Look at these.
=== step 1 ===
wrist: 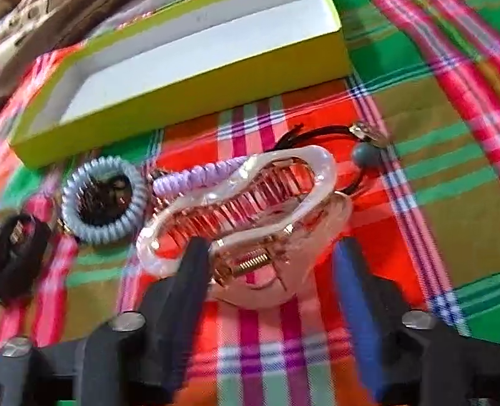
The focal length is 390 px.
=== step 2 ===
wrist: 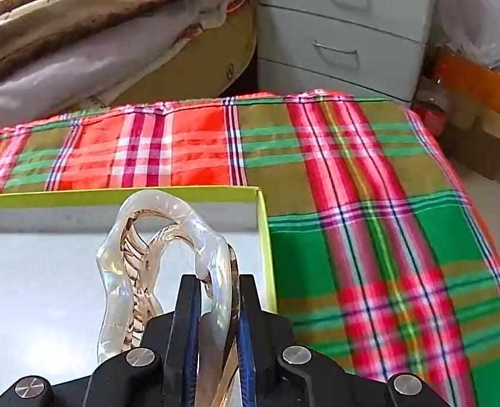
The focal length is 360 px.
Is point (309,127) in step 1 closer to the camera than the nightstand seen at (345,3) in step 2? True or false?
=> true
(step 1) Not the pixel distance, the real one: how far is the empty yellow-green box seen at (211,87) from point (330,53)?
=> 7.8 cm
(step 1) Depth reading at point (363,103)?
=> 20.6 cm
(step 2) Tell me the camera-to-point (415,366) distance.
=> 15.8 cm
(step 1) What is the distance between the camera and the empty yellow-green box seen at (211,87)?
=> 23.4 cm
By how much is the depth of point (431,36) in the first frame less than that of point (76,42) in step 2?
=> 23.7 cm
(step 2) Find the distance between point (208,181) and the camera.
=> 23.9 cm
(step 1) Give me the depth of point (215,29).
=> 33.9 cm
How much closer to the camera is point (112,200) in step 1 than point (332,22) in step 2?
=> 46.9 cm
